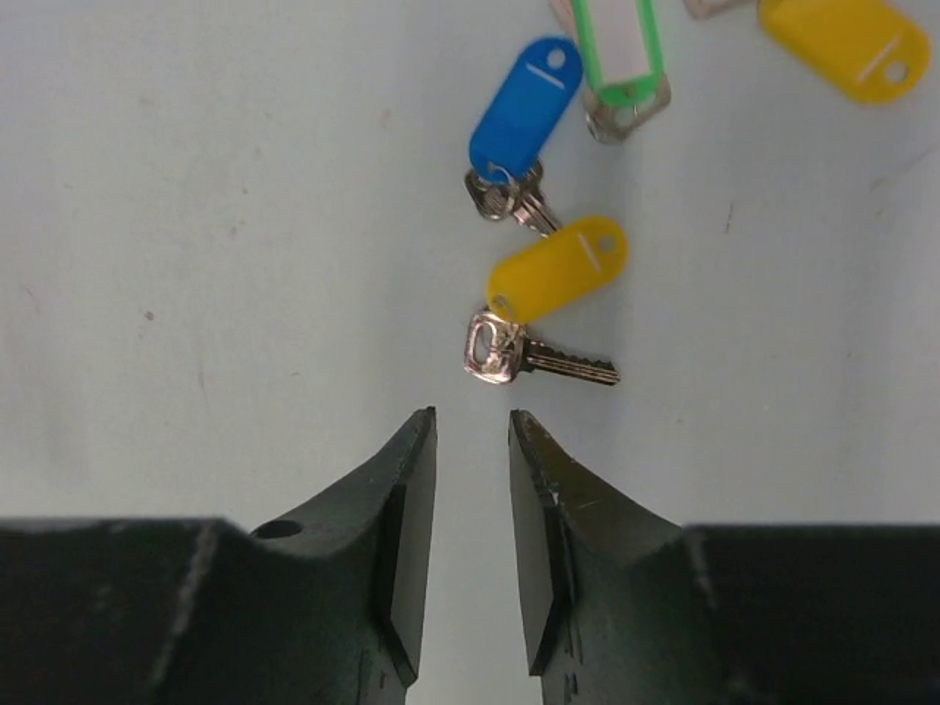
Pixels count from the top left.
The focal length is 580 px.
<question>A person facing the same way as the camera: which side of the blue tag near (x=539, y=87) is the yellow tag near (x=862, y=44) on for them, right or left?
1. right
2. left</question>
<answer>1</answer>
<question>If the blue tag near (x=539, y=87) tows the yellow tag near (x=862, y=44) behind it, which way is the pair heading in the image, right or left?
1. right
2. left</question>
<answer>2</answer>
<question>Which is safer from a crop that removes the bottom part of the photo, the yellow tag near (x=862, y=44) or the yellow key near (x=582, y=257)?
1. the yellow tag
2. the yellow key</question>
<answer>1</answer>
